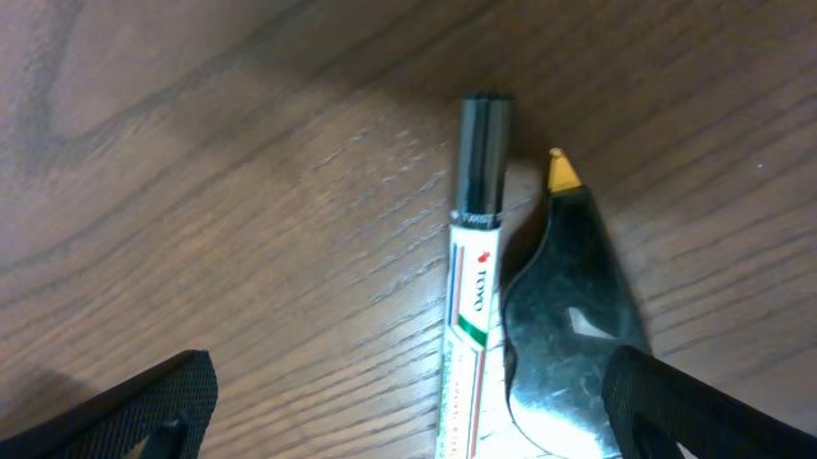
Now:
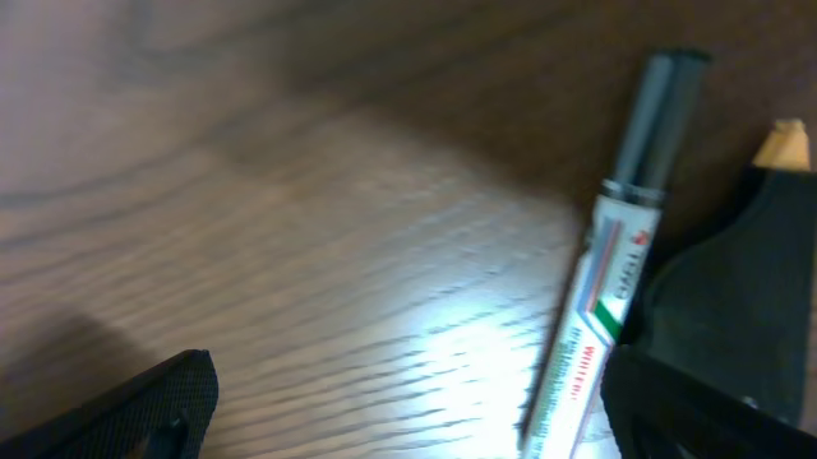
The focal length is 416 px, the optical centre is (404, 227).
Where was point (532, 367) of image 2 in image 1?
[433, 374]
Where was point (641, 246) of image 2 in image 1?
[485, 263]
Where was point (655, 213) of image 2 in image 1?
[491, 233]
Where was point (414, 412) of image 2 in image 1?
[343, 424]
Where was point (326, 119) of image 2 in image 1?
[215, 179]
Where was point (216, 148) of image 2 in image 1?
[130, 215]
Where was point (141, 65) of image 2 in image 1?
[52, 151]
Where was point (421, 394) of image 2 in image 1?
[346, 408]
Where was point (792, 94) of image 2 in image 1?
[599, 113]
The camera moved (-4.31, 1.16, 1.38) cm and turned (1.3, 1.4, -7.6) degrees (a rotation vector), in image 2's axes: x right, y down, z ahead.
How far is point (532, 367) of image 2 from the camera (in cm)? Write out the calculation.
Match in image 1: (433, 374)
Lens distortion: small
With the camera's turn undone = (433, 374) rotated by (-1.3, -1.4, 7.6) degrees = (403, 386)
Shift in x = 403 - 532 = -129 px
Pixels from centre = 403 - 404 = -1 px
Depth = (focal length * move right - pixels from centre * move ahead) / shift = (416 * (-4.31) - (-1) * 1.38) / (-129) = (-1792.96 - (-1.38)) / (-129) = -1791.58 / (-129) = 13.9 cm
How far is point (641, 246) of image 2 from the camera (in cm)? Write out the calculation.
Match in image 1: (485, 263)
Lens distortion: small
With the camera's turn undone = (485, 263) rotated by (-1.3, -1.4, 7.6) degrees = (469, 282)
Shift in x = 469 - 641 = -172 px
Pixels from centre = 469 - 404 = 65 px
Depth = (focal length * move right - pixels from centre * move ahead) / shift = (416 * (-4.31) - 65 * 1.38) / (-172) = (-1792.96 - 89.7) / (-172) = -1882.66 / (-172) = 10.9 cm
